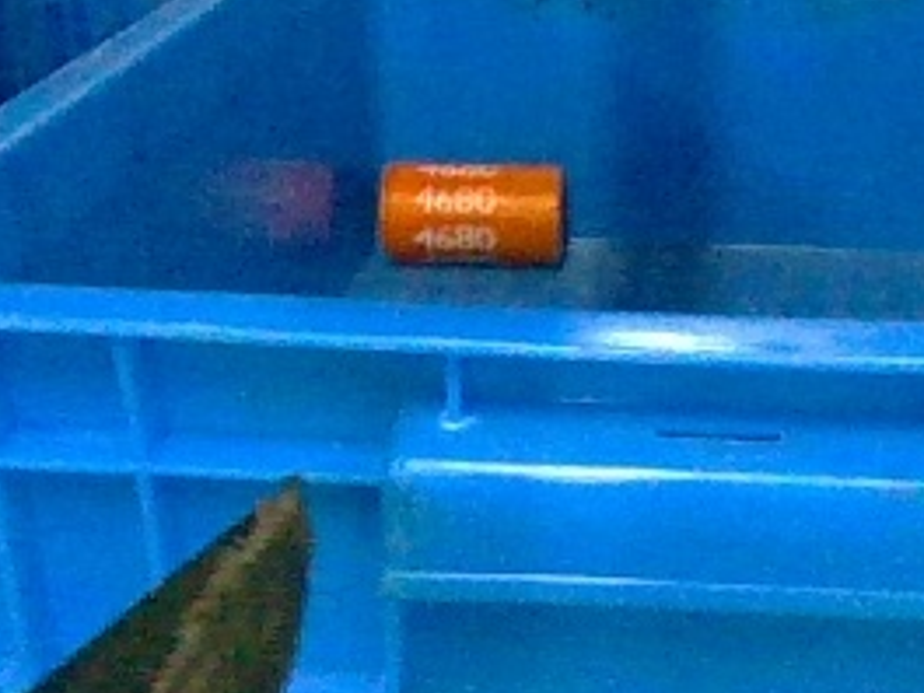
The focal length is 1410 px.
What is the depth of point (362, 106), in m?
0.609
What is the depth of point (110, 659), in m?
0.079
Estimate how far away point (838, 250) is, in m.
0.647
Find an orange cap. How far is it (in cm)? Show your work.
Location: (467, 211)
Edges: (379, 213), (564, 218)
Span in pixels = sqrt((564 - 379)^2 + (218 - 213)^2) = 185 px
True span ≈ 8.0 cm
Distance from the camera = focal length * true span / span in pixels = 1410 * 8.0 / 185 = 61.0 cm
